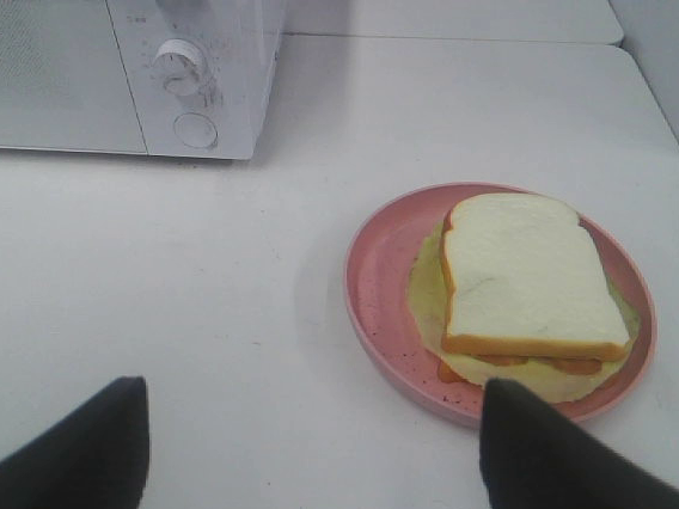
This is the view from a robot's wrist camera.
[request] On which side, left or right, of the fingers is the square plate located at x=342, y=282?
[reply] no square plate in view
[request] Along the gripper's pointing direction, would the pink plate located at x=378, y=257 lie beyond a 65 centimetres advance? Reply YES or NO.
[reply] NO
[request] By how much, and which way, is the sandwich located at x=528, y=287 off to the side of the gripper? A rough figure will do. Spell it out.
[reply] right: fourteen centimetres
